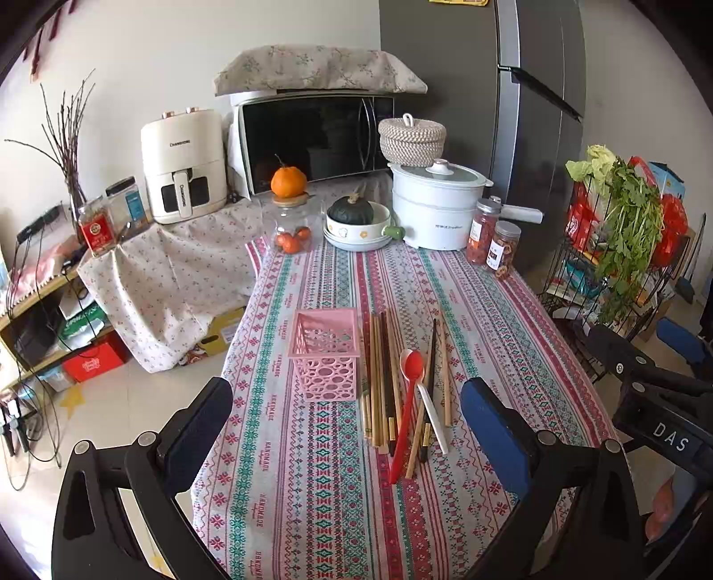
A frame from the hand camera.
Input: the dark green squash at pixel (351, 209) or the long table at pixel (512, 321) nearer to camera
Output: The long table, it seems.
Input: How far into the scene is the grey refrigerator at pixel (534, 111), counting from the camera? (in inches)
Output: Estimated at 21 in.
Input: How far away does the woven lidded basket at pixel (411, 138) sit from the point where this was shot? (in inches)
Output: Depth: 21 in.
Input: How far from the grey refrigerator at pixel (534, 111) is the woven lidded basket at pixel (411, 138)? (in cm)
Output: ~48 cm
